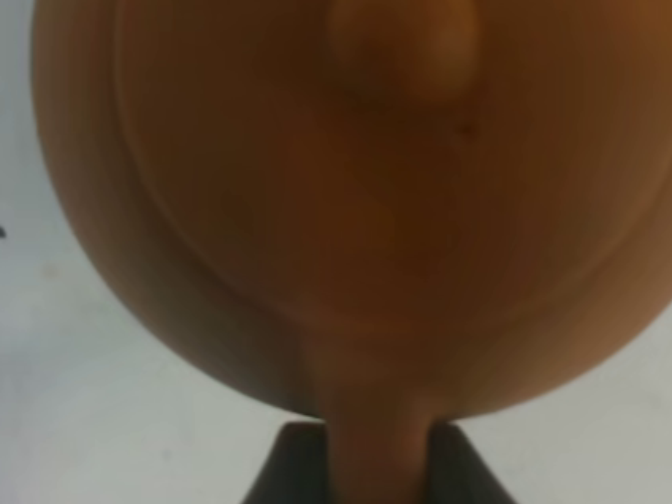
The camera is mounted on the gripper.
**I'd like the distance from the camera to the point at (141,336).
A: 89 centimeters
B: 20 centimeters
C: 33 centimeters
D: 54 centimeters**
B: 20 centimeters

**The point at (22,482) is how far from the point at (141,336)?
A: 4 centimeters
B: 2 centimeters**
A: 4 centimeters

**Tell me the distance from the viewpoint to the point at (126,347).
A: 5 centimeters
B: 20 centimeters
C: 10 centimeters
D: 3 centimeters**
B: 20 centimeters

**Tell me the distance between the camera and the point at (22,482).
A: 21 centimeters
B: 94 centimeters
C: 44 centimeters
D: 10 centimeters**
A: 21 centimeters

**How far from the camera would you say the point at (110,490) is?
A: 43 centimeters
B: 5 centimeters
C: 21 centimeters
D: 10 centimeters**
C: 21 centimeters

